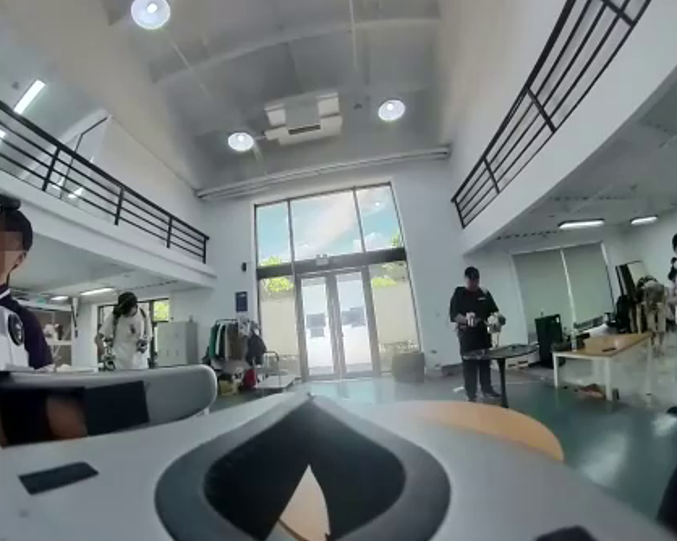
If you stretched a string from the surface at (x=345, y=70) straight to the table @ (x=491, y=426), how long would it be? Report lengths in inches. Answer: Somewhere around 201.7 in.
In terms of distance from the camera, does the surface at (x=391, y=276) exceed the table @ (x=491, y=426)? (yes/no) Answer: Yes
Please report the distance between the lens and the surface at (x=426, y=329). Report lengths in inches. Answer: Its depth is about 172.6 in.
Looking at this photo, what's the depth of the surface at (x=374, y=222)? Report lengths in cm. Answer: Depth: 513.1 cm.
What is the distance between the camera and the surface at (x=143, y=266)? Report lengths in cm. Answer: Depth: 299.8 cm.
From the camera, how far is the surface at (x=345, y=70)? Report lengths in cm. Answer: Its depth is about 371.1 cm.
